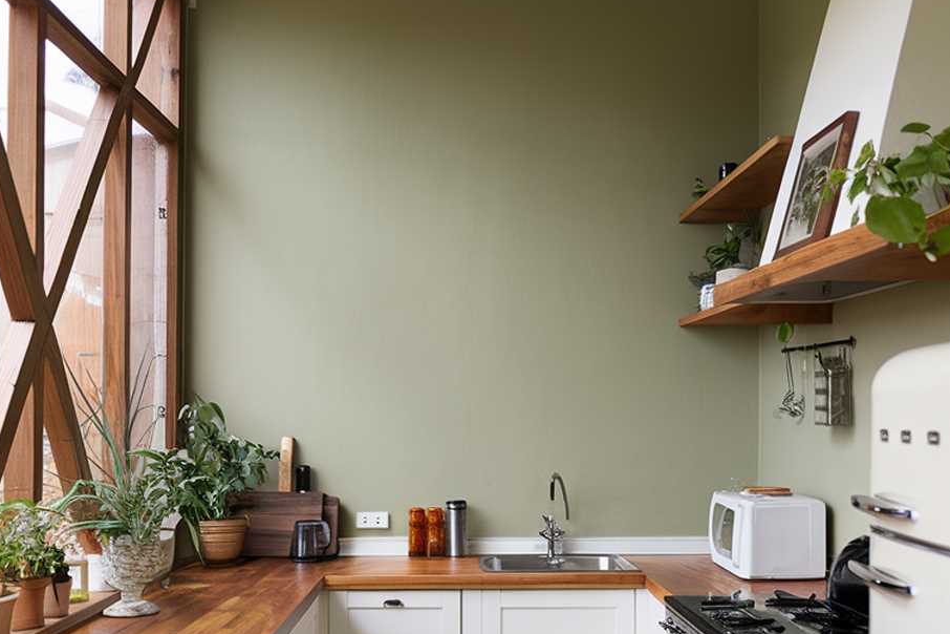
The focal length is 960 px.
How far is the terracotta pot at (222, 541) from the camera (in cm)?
363.7
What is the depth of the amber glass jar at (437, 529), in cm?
380.5
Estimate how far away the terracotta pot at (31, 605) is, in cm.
229.1
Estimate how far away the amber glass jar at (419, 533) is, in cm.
379.1
